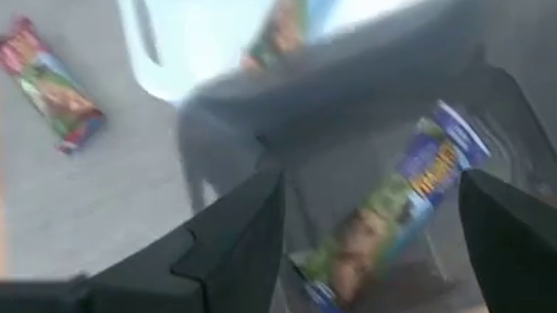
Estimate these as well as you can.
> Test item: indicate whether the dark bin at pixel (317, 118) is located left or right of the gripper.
left
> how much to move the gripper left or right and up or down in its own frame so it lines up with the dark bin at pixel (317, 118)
Left 1.8 cm; down 4.4 cm
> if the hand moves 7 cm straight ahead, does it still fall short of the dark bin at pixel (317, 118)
Yes
